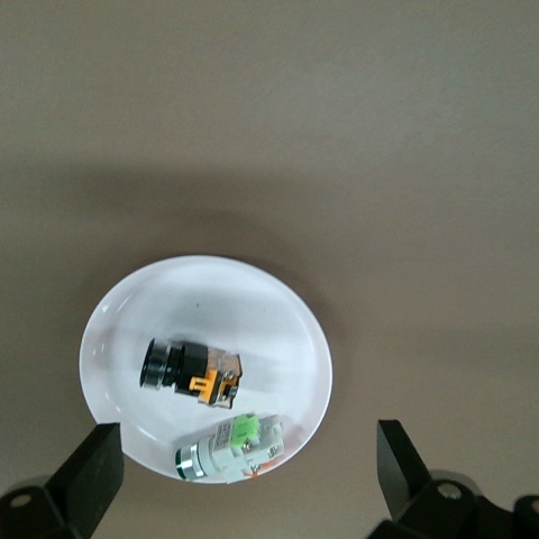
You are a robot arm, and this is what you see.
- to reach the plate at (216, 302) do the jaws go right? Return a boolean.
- false
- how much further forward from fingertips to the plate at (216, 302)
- around 15.5 centimeters
